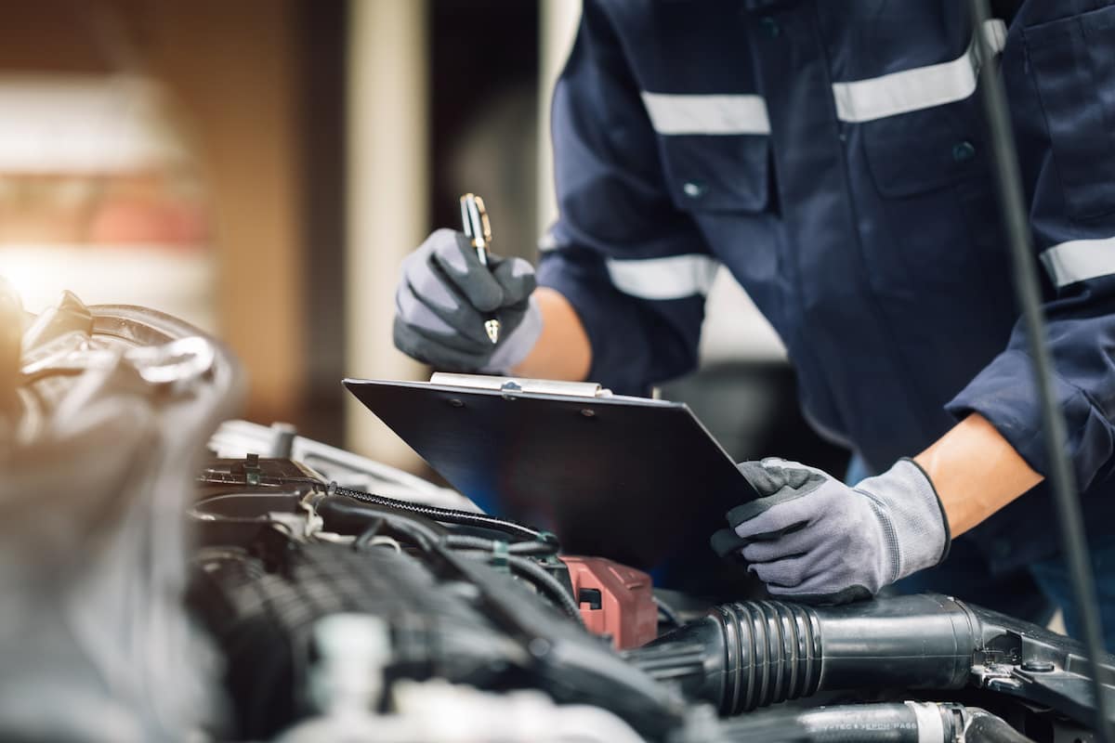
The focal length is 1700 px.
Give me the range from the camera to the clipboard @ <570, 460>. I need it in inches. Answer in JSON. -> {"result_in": 43.2}
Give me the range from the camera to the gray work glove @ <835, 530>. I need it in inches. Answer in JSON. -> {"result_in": 44.9}
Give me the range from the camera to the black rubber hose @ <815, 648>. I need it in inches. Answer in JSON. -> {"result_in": 42.2}
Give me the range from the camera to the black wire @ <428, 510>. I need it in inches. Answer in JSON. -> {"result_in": 46.4}
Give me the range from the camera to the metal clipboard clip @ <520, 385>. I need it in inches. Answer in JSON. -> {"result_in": 42.4}
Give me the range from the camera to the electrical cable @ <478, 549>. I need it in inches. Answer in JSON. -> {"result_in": 41.5}
